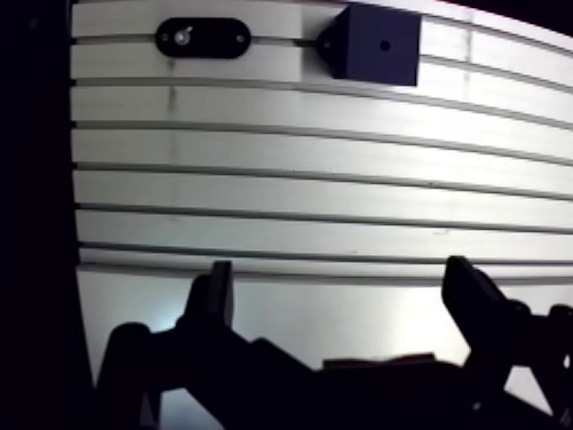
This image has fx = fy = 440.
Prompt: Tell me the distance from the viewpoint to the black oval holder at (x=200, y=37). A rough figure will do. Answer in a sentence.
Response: From where the picture was taken, the black oval holder at (x=200, y=37) is about 17 inches away.

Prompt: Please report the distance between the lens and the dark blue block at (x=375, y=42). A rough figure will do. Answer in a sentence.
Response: The distance from the camera to the dark blue block at (x=375, y=42) is 16 inches.

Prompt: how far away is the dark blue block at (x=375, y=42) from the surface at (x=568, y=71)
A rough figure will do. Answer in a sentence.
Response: Going straight from the surface at (x=568, y=71) to the dark blue block at (x=375, y=42) covers 12 inches.

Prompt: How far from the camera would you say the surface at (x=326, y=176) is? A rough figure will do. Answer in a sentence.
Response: Judging by eye, the surface at (x=326, y=176) is 20 inches from the camera.

